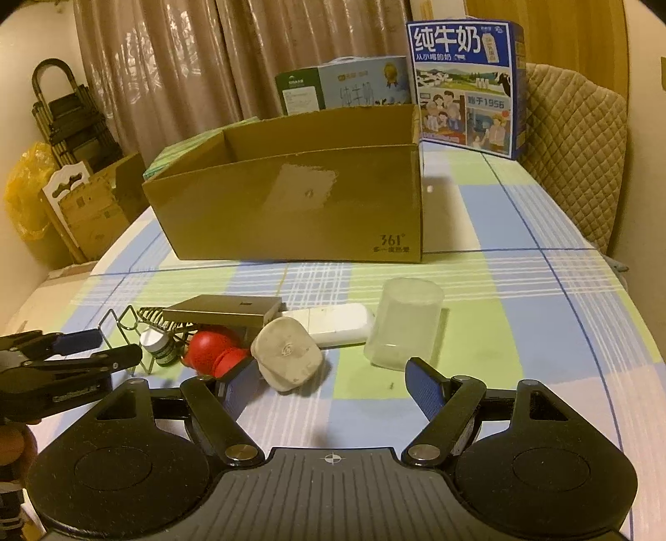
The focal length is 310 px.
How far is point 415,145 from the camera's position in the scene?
235 millimetres

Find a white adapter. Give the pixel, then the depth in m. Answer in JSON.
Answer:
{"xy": [287, 354], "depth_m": 0.221}

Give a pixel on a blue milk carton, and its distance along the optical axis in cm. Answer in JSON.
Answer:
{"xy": [466, 83], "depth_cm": 45.9}

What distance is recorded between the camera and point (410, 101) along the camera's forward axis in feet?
1.98

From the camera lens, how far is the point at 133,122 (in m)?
1.40

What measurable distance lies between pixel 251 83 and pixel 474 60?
1.17 metres

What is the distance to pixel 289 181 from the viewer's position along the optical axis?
28.5cm

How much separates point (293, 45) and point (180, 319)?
1.51 metres

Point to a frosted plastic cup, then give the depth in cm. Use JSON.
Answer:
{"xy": [404, 329], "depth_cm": 23.9}

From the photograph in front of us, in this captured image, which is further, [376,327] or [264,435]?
[376,327]

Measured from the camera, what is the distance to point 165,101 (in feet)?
4.30

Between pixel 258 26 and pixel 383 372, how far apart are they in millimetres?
1557

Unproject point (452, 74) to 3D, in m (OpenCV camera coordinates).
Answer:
(0.232, -0.411, 0.464)

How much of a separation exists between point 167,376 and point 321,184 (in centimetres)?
23.3

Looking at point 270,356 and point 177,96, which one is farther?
point 177,96

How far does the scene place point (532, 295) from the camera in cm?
25.6

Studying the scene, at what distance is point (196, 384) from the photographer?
88 mm

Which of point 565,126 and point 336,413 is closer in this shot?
point 336,413

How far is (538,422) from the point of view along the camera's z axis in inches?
2.33

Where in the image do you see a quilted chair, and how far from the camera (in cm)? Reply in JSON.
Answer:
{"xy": [575, 158], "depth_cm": 53.4}

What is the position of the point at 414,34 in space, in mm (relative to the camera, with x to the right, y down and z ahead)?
(165, -505, 453)
